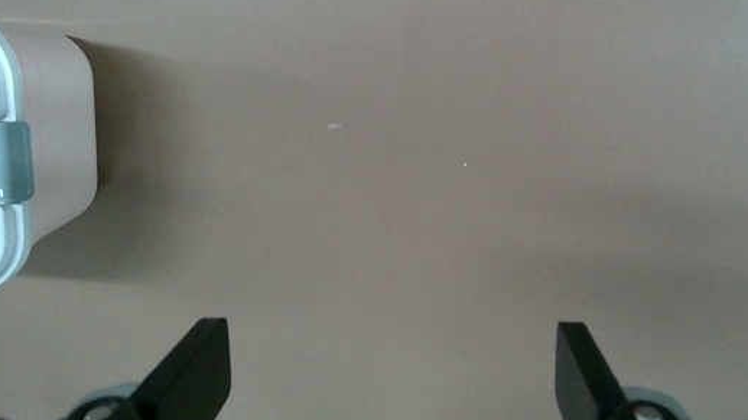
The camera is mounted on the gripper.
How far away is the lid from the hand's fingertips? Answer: From the end effector fingertips to the lid it is 415 mm.
